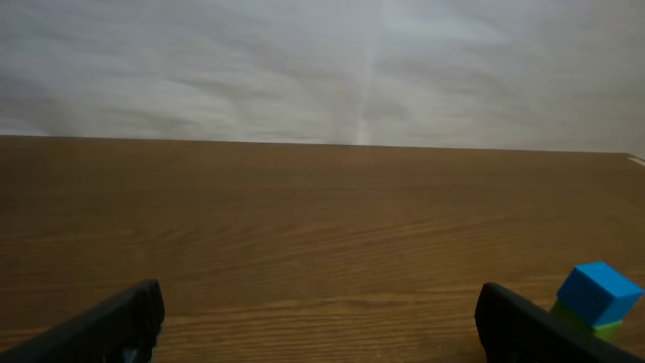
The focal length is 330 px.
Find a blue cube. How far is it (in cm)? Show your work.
Pixel: (600, 293)
Edges: (579, 316), (617, 271)
Size in the image = √((617 − 579)² + (316 − 271)²) = 59 px
True size ≈ 3.7 cm
Depth = focal length × true size ÷ size in the image = 330 × 3.7 ÷ 59 = 20.7 cm
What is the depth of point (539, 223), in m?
0.51
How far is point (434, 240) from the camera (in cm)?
43.2
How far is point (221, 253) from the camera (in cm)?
36.1
